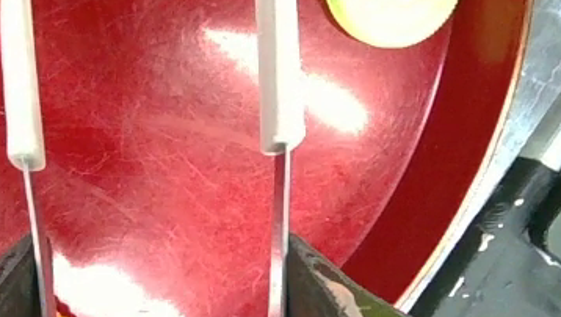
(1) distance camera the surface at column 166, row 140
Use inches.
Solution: Approximately 8.2 inches.
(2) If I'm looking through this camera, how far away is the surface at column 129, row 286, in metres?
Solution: The depth is 0.214 metres.
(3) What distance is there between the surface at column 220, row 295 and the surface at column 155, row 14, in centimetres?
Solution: The distance is about 9.4 centimetres.
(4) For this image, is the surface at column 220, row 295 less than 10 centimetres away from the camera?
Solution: no
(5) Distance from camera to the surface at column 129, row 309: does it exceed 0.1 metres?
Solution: yes
